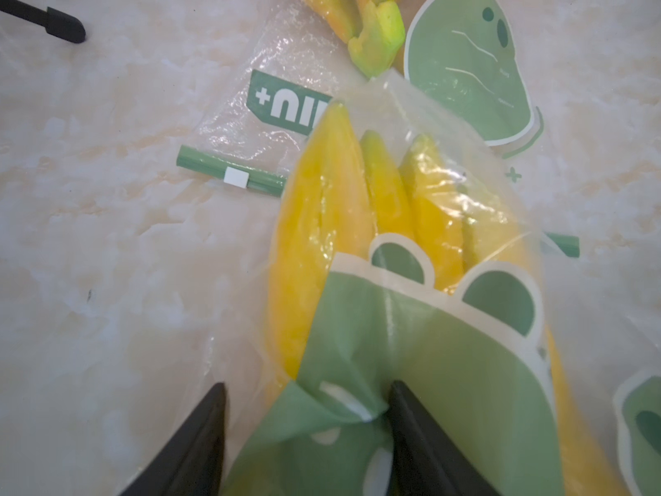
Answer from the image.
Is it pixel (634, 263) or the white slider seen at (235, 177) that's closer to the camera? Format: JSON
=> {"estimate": "white slider seen at (235, 177)"}
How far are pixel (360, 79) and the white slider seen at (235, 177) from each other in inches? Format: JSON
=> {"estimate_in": 5.0}
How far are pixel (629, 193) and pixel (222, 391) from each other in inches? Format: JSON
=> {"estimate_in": 11.6}
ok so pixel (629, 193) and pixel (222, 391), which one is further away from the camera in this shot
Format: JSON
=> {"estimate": "pixel (629, 193)"}
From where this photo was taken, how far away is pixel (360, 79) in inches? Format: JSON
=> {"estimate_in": 8.6}
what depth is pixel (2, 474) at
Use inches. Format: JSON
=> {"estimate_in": 4.6}
